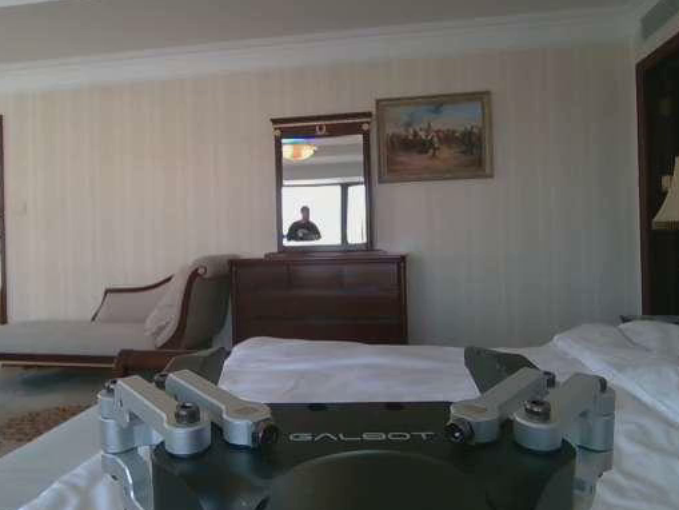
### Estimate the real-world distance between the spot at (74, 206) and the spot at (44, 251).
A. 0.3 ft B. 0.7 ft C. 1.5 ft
C. 1.5 ft

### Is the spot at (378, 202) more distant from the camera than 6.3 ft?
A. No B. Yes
B. Yes

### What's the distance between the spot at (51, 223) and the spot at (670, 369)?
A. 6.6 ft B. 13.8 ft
B. 13.8 ft

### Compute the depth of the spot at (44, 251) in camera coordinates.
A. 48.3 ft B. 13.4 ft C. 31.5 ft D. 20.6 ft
B. 13.4 ft

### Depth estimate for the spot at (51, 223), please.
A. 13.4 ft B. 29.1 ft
A. 13.4 ft

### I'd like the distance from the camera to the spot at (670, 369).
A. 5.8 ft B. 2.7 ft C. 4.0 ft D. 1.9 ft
C. 4.0 ft

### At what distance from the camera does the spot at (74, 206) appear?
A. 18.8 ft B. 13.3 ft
B. 13.3 ft

